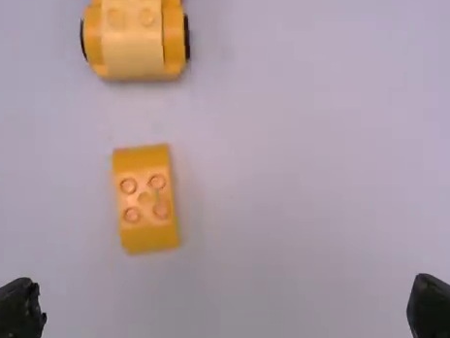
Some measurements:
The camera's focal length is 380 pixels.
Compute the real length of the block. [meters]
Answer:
about 0.059 m
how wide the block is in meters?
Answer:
about 0.032 m
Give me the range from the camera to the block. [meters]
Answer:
about 0.210 m
